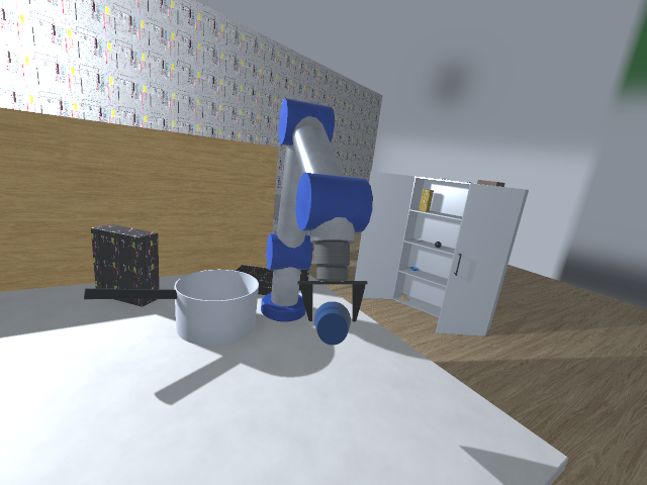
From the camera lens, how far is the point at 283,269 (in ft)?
2.723

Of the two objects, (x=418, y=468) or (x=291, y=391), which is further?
(x=291, y=391)

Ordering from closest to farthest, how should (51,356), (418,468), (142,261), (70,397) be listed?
(418,468)
(70,397)
(51,356)
(142,261)

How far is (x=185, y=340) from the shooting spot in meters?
0.709

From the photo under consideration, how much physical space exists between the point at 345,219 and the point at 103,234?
0.697 m

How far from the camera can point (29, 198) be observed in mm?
1017

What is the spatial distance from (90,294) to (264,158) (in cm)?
97.4

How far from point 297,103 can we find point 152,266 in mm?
588

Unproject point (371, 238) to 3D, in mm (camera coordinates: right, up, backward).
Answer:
(428, 32, -2694)

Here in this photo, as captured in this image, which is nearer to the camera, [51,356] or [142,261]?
[51,356]

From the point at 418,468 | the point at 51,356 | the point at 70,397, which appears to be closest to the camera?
the point at 418,468

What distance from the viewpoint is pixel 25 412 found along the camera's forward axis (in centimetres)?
48.2

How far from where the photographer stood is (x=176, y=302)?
710 millimetres

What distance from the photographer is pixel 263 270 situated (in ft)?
3.793

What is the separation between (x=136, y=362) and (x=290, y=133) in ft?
1.910

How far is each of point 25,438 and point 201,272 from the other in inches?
17.69

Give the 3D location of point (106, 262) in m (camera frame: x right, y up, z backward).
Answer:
(-0.596, -0.054, -0.831)

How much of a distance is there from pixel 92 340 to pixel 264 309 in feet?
1.288

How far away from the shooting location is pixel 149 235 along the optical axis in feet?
2.667

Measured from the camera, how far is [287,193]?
0.756 m

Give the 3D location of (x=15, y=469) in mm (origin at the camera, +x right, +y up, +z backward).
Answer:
(-408, -301, -401)

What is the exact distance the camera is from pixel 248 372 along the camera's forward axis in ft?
2.068

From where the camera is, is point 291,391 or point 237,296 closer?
point 291,391
